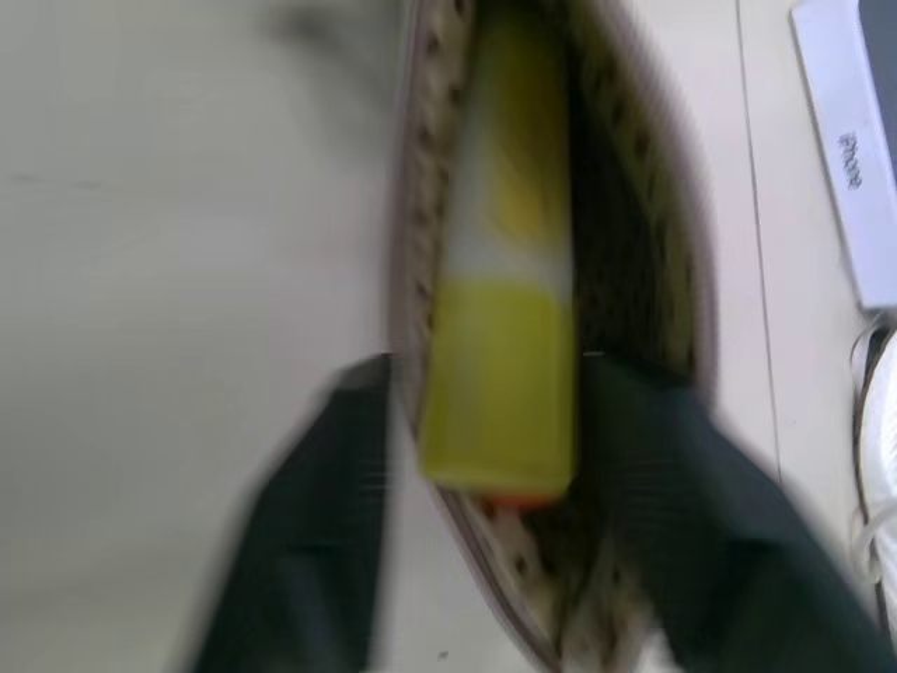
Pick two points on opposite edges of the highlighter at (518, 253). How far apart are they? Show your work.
Physical span ≈ 2.5 cm
Edges: (442, 248), (572, 257)
Span in the image = √((572 − 442)² + (257 − 248)²) = 130 px
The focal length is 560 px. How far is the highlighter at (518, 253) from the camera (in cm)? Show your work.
Distance = focal length × physical span ÷ span in the image = 560 × 2.5 ÷ 130 = 10.8 cm
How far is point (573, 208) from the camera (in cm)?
11.8
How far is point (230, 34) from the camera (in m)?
0.13
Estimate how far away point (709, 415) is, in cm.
7.9
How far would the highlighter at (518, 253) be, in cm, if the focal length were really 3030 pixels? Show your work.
Distance = focal length × physical span ÷ span in the image = 3030 × 2.5 ÷ 130 = 58.3 cm
